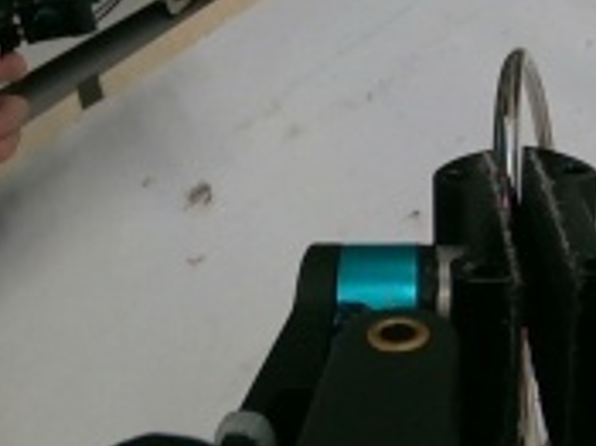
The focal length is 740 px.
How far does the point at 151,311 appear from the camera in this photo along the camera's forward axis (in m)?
0.447

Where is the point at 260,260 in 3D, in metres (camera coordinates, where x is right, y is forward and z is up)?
(-0.019, 0.434, -0.021)

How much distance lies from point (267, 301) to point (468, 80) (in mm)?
185

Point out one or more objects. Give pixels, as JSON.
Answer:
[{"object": "metal key ring", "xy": [526, 114]}]

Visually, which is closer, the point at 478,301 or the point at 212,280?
the point at 478,301

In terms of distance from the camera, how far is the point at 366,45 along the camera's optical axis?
52.5 centimetres

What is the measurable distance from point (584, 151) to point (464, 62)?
0.120 meters

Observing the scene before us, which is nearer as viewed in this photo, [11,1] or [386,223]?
[386,223]

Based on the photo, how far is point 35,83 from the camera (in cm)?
210.5

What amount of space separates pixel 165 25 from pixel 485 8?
1665 millimetres

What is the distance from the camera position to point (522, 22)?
467 millimetres

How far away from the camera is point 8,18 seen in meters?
0.456

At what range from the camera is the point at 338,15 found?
22.20 inches

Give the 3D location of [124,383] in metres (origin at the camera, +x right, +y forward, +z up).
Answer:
(-0.089, 0.421, -0.085)

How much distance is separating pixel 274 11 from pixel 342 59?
0.113m

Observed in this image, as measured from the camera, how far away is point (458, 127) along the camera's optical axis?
431 mm

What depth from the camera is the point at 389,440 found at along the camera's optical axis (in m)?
0.057

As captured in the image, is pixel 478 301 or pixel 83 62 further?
pixel 83 62
